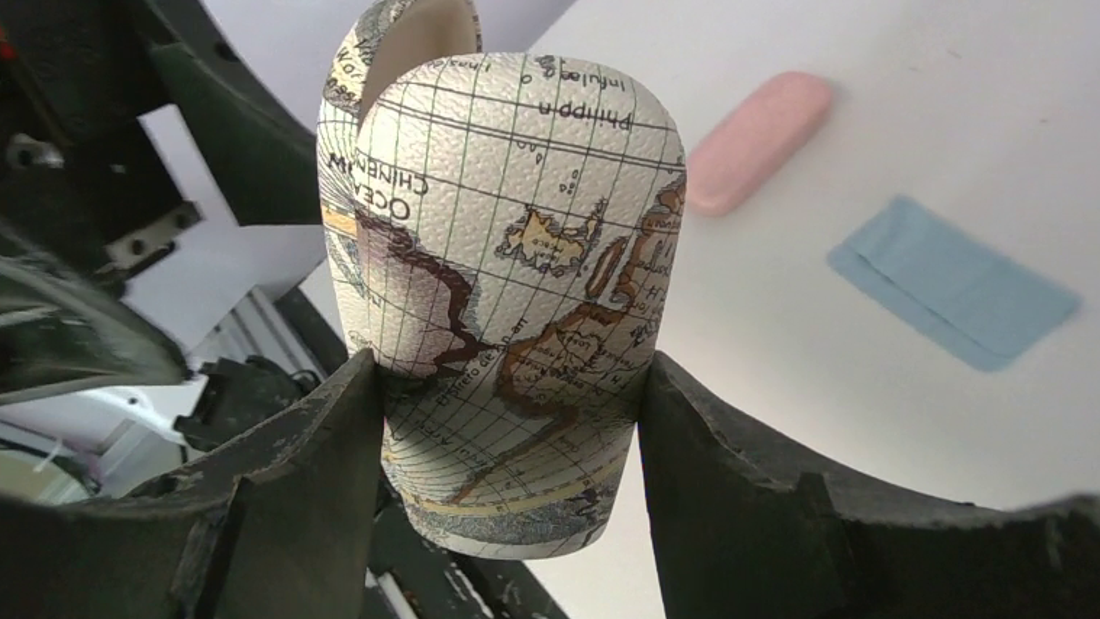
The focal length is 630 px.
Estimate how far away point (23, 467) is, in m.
0.728
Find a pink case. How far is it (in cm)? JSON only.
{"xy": [771, 123], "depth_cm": 52.6}
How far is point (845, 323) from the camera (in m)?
0.446
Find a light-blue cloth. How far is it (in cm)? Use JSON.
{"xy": [958, 290], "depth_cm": 42.3}
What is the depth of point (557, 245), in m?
0.107
